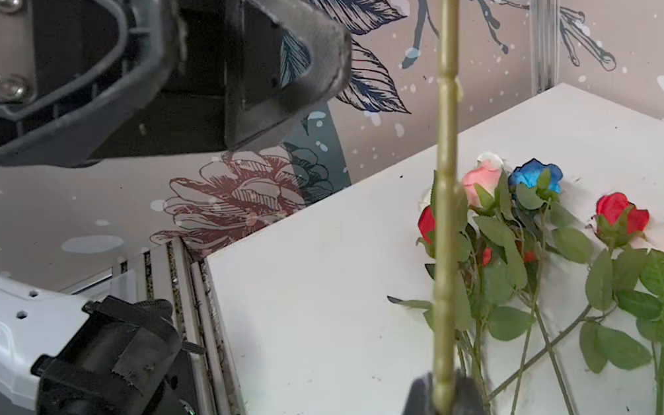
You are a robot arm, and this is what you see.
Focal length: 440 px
Camera distance of pixel x=262, y=373?
A. 0.342 m B. 0.525 m
B. 0.525 m
Can you tell how much farther the camera is from pixel x=31, y=268 than from pixel x=402, y=295?
A. 0.183 m B. 0.040 m C. 0.086 m
A. 0.183 m
Report the point-to-point distance between pixel x=402, y=295 and pixel x=262, y=373.
A. 0.164 m B. 0.088 m
A. 0.164 m
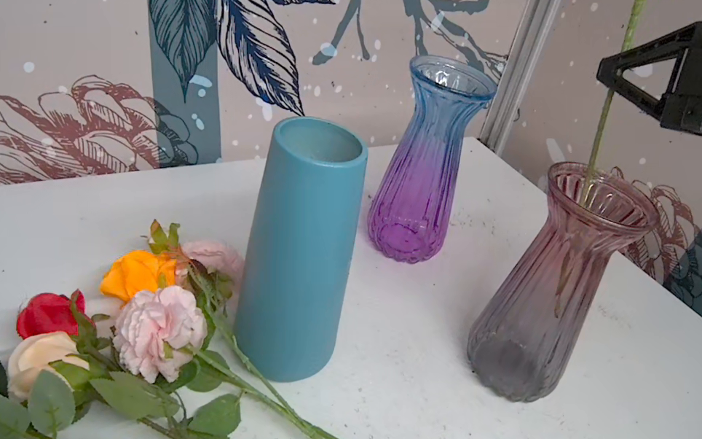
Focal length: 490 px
Camera distance of pixel x=411, y=336?
A. 0.539 m B. 0.257 m C. 0.123 m
A. 0.539 m
Can you tell how much farther the camera is from pixel x=695, y=306 than from pixel x=563, y=250?
A. 1.337 m B. 0.163 m C. 0.663 m D. 0.329 m
D. 0.329 m
Report the point-to-point distance between pixel x=411, y=336 and pixel x=681, y=104.
A. 0.328 m B. 0.128 m C. 0.080 m D. 0.205 m
A. 0.328 m
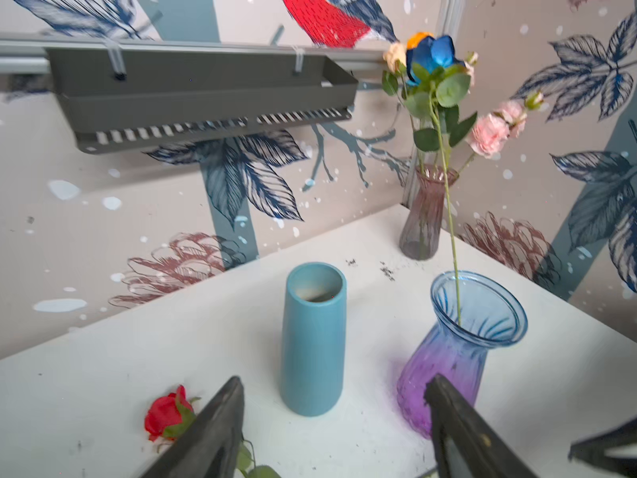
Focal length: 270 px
Camera distance of pixel x=602, y=235?
A. 0.263 m B. 0.537 m
B. 0.537 m
Can you tell how much farther the camera is from pixel x=431, y=185 than from pixel x=282, y=421?
A. 0.319 m B. 0.186 m
B. 0.186 m
Report the point-to-point distance between pixel x=256, y=69 and pixel x=354, y=225.
A. 0.046 m B. 0.218 m C. 0.100 m D. 0.477 m
D. 0.477 m
